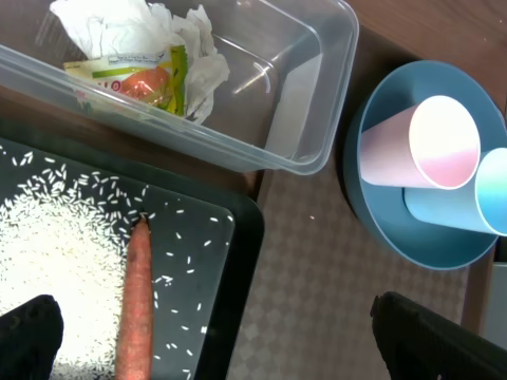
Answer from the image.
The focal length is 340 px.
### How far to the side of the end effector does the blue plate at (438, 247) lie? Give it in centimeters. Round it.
right 23

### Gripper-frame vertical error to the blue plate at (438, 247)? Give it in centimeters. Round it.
down 13

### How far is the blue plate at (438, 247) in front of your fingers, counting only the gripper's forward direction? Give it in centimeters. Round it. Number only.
21

